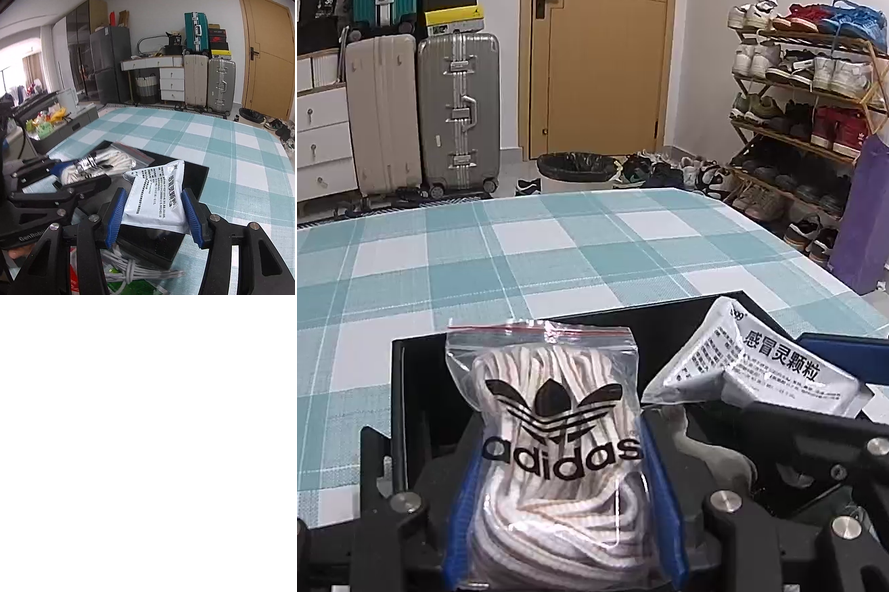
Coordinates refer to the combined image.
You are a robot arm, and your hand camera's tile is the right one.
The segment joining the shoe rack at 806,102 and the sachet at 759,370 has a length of 167.8 centimeters.
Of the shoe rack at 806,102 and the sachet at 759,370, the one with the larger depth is the shoe rack.
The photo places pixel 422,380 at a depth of 16.3 centimeters.
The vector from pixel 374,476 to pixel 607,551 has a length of 8.1 centimeters.
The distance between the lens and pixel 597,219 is 47.7 centimeters.
